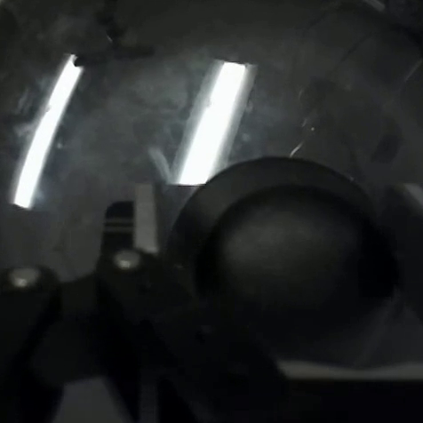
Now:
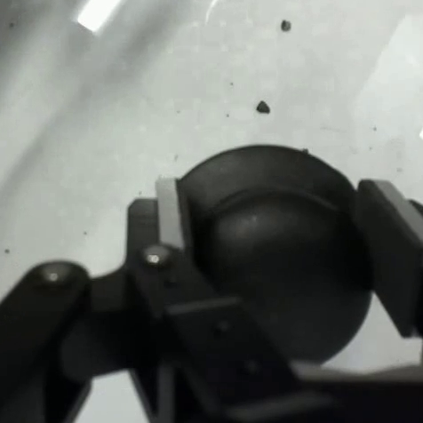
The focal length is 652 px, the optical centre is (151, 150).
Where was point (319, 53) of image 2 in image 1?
out of view
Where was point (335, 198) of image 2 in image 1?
moved
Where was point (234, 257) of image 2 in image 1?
moved
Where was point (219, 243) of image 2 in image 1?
moved
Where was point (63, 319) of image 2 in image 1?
on the gripper
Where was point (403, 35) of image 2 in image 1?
out of view
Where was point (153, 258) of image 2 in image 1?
on the gripper
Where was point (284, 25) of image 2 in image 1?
out of view
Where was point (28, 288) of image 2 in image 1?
on the gripper
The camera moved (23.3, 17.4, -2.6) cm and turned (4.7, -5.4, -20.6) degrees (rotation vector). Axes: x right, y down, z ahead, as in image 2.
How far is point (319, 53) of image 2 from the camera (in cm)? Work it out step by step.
Same point in image 1: out of view, so can't triangulate
Estimated depth ≈ 28.4 cm
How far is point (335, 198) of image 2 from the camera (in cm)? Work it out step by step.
Same point in image 1: it moved, so can't triangulate
Estimated depth ≈ 16.2 cm
